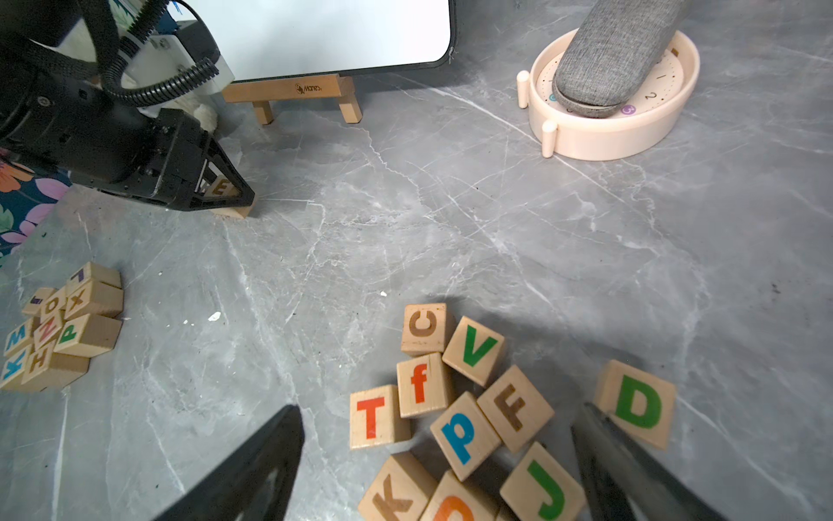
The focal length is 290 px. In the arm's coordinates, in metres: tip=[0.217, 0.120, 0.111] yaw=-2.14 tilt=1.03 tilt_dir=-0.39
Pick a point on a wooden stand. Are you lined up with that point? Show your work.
Wooden stand: pixel (328, 85)
Going straight down, the gripper lands at: (471, 430)
Gap right in the image ≈ -0.132 m
Gap up in the image ≈ 0.311 m
Image right, in the arm's axes = (cos(yaw), sin(yaw)) = (cos(-2.14), sin(-2.14)) = (-0.539, -0.842)
Image up, in the arm's axes = (-sin(yaw), cos(yaw)) = (0.842, -0.539)
Move = gap right · image right + gap up · image up = -0.132 · (-0.539, -0.842) + 0.311 · (0.842, -0.539) = (0.333, -0.056) m
Goal = tip + move = (0.217, 0.120) + (0.333, -0.056) = (0.550, 0.064) m
Distance to move = √(0.333² + (-0.056)²) = 0.338 m
Lined up (within 0.02 m)? 0.338 ≥ 0.02, so no
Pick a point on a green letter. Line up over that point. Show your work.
Green letter: pixel (631, 386)
Going straight down, the gripper lands at: (471, 430)
Gap right in the image ≈ 0.084 m
Gap up in the image ≈ 0.018 m
Image right, in the arm's axes = (cos(yaw), sin(yaw)) = (cos(-2.14), sin(-2.14)) = (-0.539, -0.842)
Image up, in the arm's axes = (-sin(yaw), cos(yaw)) = (0.842, -0.539)
Move = gap right · image right + gap up · image up = 0.084 · (-0.539, -0.842) + 0.018 · (0.842, -0.539) = (-0.030, -0.080) m
Goal = tip + move = (0.217, 0.120) + (-0.030, -0.080) = (0.187, 0.040) m
Distance to move = √((-0.030)² + (-0.080)²) = 0.085 m
Lined up before the move (within 0.02 m)? 0.085 ≥ 0.02, so no
